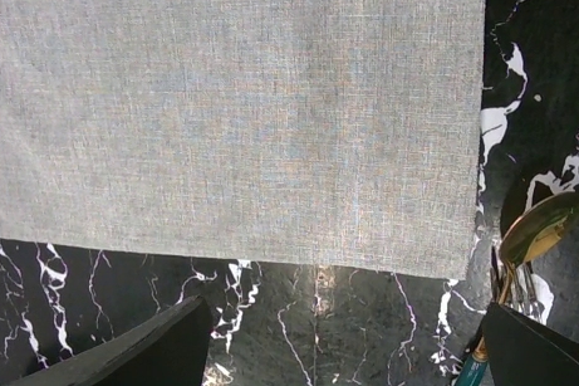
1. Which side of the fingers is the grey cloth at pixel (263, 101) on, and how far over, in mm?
Left: 43 mm.
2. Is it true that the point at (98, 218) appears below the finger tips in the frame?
No.
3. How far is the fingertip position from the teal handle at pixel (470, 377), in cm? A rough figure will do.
15 cm.
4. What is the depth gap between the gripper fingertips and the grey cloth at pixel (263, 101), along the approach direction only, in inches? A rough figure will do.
6 in.
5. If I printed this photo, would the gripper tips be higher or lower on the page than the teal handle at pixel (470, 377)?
Higher.
